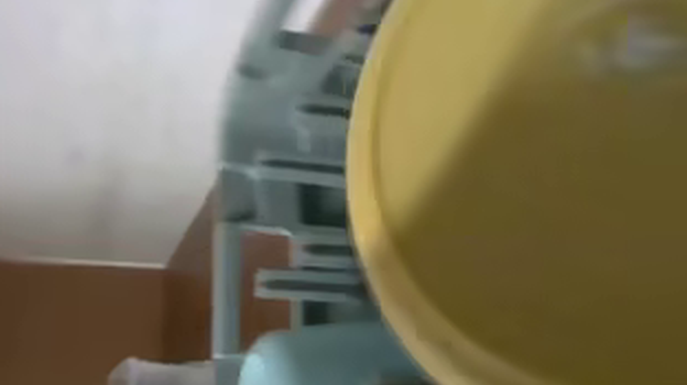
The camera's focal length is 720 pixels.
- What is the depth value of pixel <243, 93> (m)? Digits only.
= 0.358
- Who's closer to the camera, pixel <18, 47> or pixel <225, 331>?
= pixel <225, 331>
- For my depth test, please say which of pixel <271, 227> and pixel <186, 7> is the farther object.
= pixel <186, 7>
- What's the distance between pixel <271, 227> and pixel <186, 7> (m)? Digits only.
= 0.280
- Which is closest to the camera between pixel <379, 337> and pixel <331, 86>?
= pixel <379, 337>
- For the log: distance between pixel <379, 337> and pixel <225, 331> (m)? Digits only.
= 0.134
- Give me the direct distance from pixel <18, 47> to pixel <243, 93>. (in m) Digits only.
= 0.348
